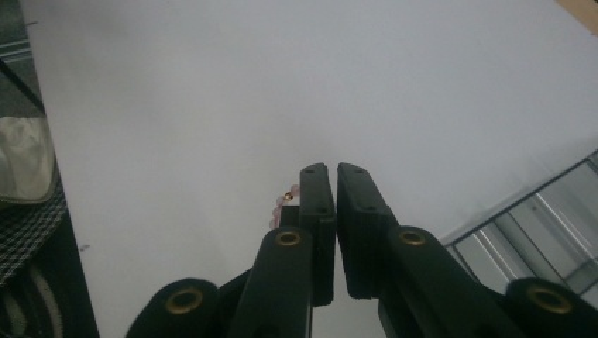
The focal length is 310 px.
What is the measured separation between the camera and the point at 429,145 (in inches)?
9.49

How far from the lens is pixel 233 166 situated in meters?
0.213

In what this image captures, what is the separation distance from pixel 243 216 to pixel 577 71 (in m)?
0.350

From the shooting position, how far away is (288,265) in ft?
0.179

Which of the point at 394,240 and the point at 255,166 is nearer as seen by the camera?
the point at 394,240

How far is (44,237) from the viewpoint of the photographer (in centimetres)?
21.7

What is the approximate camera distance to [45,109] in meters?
0.214

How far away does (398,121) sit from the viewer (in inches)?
9.74

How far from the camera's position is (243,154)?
218mm

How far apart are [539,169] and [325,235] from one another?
0.259 metres

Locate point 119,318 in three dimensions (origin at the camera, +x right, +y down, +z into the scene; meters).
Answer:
(-0.098, 0.082, 0.166)

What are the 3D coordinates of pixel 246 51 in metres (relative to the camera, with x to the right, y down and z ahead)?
(-0.044, -0.100, 0.260)

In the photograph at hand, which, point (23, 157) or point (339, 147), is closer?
point (339, 147)

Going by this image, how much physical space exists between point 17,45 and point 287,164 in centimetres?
125.8

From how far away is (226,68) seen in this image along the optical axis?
0.249 m

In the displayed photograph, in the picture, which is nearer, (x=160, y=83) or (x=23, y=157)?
(x=160, y=83)

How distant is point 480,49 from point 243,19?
229 mm

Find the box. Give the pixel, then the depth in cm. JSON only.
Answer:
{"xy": [535, 226], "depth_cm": 21.9}
